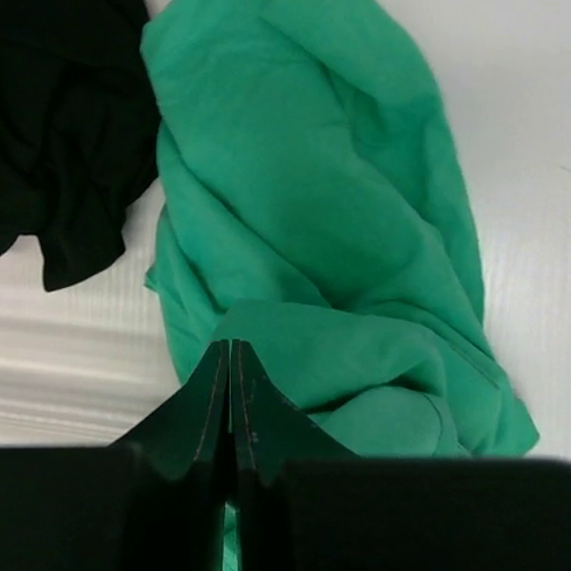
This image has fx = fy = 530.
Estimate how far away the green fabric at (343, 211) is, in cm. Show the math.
True size: about 17.5 cm
Endpoints: (152, 267), (461, 178)
Size in pixels = sqrt((461 - 152)^2 + (267 - 178)^2) = 322 px
Distance from the camera = focal length * true size / size in pixels = 530 * 17.5 / 322 = 28.8 cm
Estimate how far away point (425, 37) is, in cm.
29.3
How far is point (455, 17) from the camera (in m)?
0.288
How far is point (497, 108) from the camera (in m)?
0.290
